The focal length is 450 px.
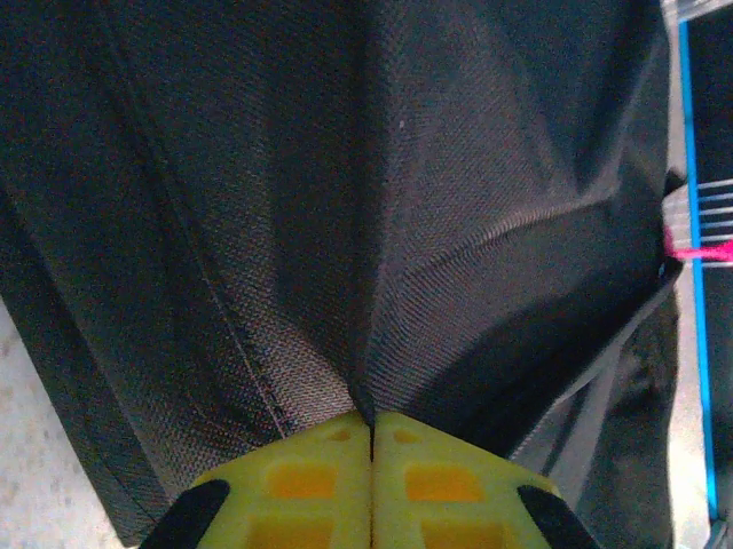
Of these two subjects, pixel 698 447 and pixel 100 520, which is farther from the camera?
pixel 698 447

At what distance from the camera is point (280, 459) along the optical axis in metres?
0.071

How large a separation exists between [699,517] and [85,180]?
73.7cm

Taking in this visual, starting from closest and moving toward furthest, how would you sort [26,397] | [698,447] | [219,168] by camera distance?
[219,168], [26,397], [698,447]

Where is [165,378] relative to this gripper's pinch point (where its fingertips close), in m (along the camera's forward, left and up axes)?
(0.005, 0.046, 0.011)

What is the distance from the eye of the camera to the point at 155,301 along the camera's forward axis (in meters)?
0.098

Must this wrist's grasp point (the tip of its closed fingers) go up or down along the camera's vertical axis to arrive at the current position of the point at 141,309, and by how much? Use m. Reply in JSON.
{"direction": "up", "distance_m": 0.026}

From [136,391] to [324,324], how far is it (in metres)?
0.044

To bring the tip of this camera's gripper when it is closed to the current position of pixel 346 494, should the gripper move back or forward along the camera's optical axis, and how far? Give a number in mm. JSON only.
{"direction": "back", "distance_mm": 32}

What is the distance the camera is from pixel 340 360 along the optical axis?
0.105 m

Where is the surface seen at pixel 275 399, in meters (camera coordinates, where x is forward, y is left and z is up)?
(0.098, 0.020, -0.028)

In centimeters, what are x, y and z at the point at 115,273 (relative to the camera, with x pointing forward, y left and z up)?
(9.7, 5.5, 0.0)

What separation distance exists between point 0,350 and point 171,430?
0.238 feet

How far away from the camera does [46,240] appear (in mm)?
95

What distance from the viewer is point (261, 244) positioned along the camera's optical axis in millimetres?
100

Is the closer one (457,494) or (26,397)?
(457,494)

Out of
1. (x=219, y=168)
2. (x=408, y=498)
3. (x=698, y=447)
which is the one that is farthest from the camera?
(x=698, y=447)

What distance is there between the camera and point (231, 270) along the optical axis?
9.6cm

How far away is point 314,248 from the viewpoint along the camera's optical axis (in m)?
0.104

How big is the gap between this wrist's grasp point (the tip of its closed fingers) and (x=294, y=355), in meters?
0.025

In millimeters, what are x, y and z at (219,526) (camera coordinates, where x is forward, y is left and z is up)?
(54, 18, -31)

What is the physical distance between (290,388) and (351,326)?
2.0cm

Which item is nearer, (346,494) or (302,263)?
(346,494)

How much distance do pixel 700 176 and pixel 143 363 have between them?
0.754 meters

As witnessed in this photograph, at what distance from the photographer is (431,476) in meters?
0.070

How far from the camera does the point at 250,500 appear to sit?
60 mm

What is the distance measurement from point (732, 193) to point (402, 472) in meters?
0.734
